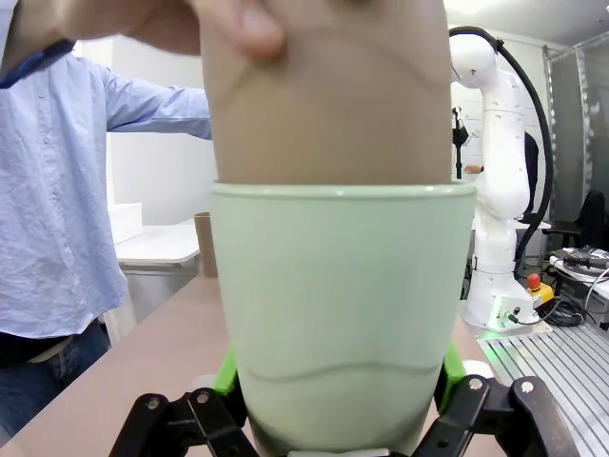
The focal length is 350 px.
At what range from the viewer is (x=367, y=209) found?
0.221 ft

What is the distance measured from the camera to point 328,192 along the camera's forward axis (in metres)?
0.07

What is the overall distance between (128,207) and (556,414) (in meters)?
1.63

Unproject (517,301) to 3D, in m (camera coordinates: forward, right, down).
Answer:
(0.760, 0.545, 0.170)

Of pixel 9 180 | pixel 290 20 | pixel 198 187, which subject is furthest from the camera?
pixel 198 187

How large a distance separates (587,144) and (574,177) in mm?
424

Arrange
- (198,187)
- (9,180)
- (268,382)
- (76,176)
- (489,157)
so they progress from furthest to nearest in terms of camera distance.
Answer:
(198,187), (489,157), (76,176), (9,180), (268,382)

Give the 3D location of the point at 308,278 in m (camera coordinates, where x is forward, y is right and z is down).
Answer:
(0.074, 0.001, 0.009)

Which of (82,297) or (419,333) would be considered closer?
(419,333)

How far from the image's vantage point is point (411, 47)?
0.220ft

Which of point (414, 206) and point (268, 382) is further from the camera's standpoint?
point (268, 382)

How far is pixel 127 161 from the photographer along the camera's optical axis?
1875 millimetres

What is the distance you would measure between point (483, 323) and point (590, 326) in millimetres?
345

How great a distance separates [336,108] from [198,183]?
10.245ft

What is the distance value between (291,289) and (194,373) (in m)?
0.44

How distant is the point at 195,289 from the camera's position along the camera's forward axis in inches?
30.42

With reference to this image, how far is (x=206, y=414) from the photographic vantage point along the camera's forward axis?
0.09m

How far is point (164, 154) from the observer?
2344 millimetres

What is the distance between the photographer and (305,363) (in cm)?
8.2

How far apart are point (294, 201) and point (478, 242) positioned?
0.85 m

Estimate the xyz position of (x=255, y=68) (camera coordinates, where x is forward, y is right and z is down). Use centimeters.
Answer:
(7.0, -1.1, -3.7)

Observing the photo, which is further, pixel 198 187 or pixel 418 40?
pixel 198 187

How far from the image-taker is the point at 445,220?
2.86 inches
